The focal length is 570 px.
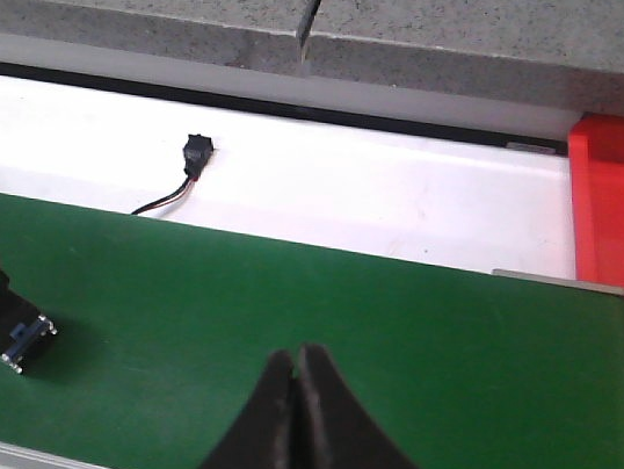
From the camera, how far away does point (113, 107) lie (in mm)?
518

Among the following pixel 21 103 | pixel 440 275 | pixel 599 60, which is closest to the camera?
pixel 440 275

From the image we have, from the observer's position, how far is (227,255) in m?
0.346

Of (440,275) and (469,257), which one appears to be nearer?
(440,275)

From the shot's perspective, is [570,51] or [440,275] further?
[570,51]

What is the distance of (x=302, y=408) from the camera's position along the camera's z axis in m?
0.090

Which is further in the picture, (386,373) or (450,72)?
(450,72)

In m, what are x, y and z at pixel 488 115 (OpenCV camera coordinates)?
(0.144, -0.097, 0.470)

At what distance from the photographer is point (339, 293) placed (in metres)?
0.332

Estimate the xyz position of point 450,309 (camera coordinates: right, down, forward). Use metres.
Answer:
(0.079, 0.042, 0.324)

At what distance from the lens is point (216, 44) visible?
44.7cm

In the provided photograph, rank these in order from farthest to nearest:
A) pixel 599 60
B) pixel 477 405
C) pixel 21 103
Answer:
pixel 21 103 > pixel 599 60 > pixel 477 405

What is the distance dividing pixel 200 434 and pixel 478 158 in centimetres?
31.7

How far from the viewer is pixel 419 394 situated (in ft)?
0.977

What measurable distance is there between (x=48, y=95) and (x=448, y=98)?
0.362m

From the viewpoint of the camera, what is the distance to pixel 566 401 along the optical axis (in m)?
0.293

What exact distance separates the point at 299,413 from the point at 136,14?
427 mm

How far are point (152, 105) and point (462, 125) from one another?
276 millimetres

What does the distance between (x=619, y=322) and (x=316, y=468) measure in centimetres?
29.3

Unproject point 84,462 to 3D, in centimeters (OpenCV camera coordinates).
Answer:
(-11.2, 11.2, 27.9)

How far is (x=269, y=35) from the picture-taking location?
42.8 centimetres

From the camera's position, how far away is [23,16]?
0.471 meters

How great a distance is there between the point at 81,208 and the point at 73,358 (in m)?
0.103
